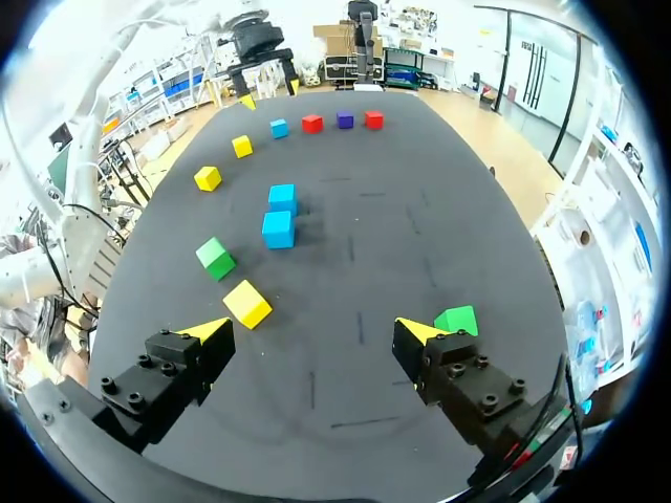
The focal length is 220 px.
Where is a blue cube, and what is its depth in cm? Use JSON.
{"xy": [278, 231], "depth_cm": 22.9}
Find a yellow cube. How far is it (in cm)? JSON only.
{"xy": [245, 303], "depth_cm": 18.3}
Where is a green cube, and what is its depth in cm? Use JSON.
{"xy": [213, 256], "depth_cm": 21.5}
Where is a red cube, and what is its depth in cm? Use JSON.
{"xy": [312, 123], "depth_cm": 39.5}
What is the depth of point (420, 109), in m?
0.491
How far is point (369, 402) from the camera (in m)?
0.151
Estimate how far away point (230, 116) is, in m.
0.543
